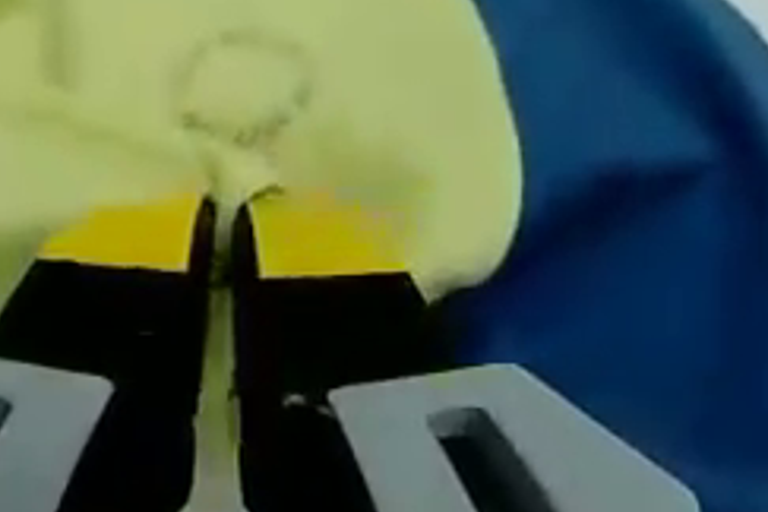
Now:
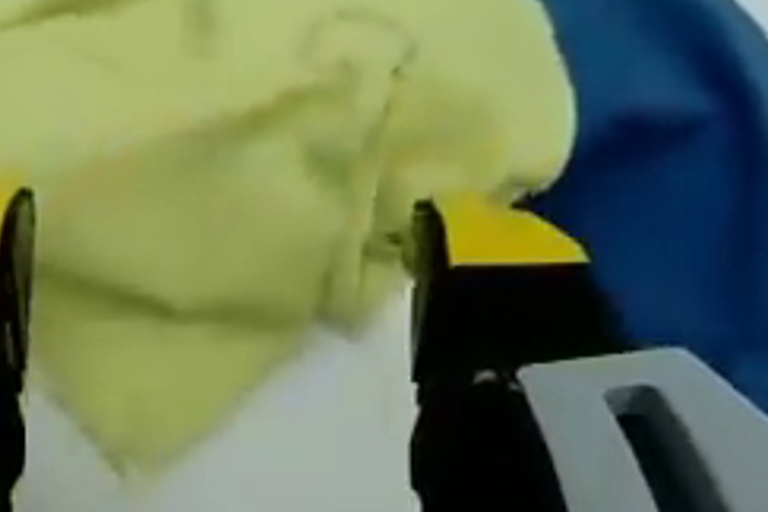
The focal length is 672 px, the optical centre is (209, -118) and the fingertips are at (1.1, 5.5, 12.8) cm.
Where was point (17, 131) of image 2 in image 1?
out of view
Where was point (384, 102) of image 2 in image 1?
[270, 155]
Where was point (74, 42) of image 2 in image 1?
out of view
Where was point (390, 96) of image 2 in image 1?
[278, 146]
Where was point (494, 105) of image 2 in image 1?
[417, 159]
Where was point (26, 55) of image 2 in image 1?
out of view
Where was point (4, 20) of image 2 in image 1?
out of view
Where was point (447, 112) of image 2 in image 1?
[354, 168]
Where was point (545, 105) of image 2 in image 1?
[486, 158]
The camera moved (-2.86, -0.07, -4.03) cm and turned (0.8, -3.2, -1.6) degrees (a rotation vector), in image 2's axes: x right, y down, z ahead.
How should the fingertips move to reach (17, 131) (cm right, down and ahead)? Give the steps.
In image 1: out of view, so can't triangulate
Depth ≈ 16.7 cm
Right of the camera ≈ -5.2 cm
Down from the camera ≈ 6.7 cm
Offset = (right, down, depth) − fingertips = (-5.2, 6.7, 16.7) − (1.1, 5.5, 12.8) = (-6.3, 1.2, 3.9) cm
Is that point where the fingertips would close? no
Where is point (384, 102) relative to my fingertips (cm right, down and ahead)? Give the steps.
In image 1: (270, 155)
Lens distortion: too large to triangulate
Depth ≈ 15.1 cm
Right of the camera ≈ 4.2 cm
Down from the camera ≈ 5.3 cm
Offset = (right, down, depth) − fingertips = (4.2, 5.3, 15.1) − (1.1, 5.5, 12.8) = (3.1, -0.2, 2.3) cm
Is that point where the fingertips would close? no
